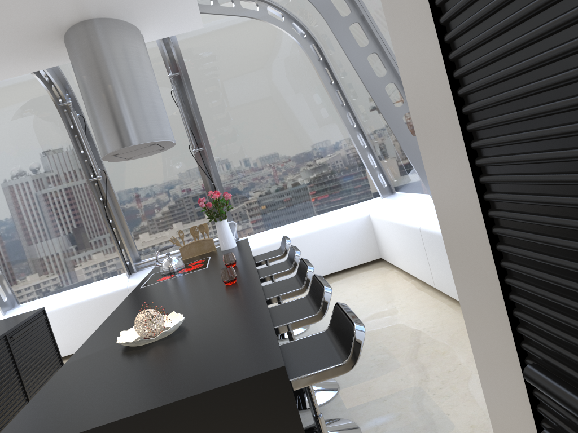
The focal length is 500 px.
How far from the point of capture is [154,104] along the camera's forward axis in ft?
13.2

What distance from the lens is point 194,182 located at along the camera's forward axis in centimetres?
622

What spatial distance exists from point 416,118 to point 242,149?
5.20m

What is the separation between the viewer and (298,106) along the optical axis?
6.14 meters

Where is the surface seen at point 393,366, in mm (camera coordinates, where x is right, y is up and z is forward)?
(693, -998, 3332)

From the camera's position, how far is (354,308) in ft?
15.7

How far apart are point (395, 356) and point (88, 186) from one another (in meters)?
4.25

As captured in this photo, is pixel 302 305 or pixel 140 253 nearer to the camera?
pixel 302 305

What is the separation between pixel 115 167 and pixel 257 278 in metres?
3.57

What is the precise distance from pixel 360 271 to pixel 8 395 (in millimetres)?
3889

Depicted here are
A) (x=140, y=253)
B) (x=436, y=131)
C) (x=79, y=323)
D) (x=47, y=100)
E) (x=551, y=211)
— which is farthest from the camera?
(x=140, y=253)

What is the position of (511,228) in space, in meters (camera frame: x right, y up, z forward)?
(0.37, -0.02, 0.82)

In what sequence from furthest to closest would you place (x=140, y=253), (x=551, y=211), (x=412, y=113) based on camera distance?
(x=140, y=253) > (x=412, y=113) > (x=551, y=211)

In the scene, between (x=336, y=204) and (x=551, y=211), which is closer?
(x=551, y=211)

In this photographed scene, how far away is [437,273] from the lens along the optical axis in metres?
4.33

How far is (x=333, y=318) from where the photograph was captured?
2.11 m

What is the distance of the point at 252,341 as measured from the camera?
6.32 feet

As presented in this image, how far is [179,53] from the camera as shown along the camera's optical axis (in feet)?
18.2

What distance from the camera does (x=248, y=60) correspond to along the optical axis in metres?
5.84

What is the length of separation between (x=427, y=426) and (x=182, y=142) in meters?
4.46

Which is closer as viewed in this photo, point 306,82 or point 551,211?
point 551,211

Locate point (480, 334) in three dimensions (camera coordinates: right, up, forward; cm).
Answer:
(42, -26, 110)

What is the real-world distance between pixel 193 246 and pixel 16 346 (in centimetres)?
181
